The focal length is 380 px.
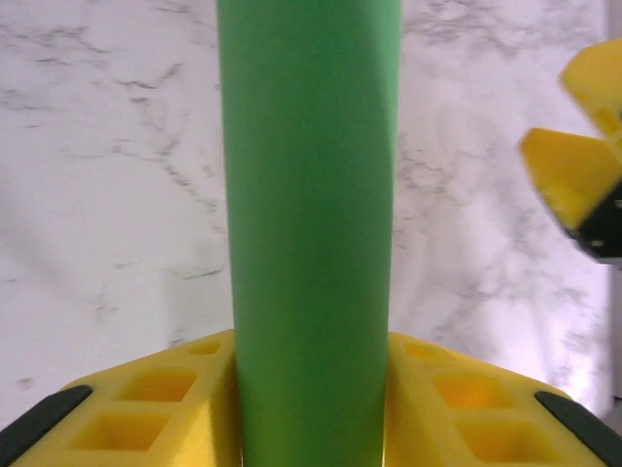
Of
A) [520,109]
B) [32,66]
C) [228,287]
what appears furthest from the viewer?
[520,109]

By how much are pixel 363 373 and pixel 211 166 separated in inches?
5.67

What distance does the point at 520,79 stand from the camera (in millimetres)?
357

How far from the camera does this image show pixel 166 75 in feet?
0.580

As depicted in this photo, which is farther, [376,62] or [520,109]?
[520,109]

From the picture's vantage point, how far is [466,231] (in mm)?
314

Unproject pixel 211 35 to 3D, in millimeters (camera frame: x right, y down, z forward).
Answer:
(-49, -98, 188)

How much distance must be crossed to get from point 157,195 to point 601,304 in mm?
558

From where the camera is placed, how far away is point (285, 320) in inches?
2.71

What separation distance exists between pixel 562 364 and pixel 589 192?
29.7 cm

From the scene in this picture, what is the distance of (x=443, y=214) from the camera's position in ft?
0.974

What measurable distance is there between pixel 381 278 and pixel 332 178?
0.023 m

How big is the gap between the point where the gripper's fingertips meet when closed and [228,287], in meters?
0.111

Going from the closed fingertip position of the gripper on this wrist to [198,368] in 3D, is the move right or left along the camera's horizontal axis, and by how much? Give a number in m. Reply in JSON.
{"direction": "left", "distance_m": 0.022}

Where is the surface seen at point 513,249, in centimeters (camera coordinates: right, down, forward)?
(19.4, 1.7, 35.9)

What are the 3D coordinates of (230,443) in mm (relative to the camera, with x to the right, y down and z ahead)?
(-17, 44, 79)

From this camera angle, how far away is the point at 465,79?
30.8 cm

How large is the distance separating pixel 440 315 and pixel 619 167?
0.151 m

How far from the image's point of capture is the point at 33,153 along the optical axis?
0.149 meters

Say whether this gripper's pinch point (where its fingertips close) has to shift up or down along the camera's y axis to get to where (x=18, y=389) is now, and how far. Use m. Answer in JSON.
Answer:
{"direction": "down", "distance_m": 0.032}

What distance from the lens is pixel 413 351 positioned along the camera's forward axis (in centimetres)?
8.0

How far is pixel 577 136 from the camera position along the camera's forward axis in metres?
0.225

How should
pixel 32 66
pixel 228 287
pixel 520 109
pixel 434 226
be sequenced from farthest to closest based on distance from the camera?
1. pixel 520 109
2. pixel 434 226
3. pixel 228 287
4. pixel 32 66

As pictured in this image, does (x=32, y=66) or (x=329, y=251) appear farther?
(x=32, y=66)

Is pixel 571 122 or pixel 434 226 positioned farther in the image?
pixel 571 122

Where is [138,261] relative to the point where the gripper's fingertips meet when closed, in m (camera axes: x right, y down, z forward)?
(-0.079, -0.016, 0.077)

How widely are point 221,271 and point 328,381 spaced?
0.133 metres
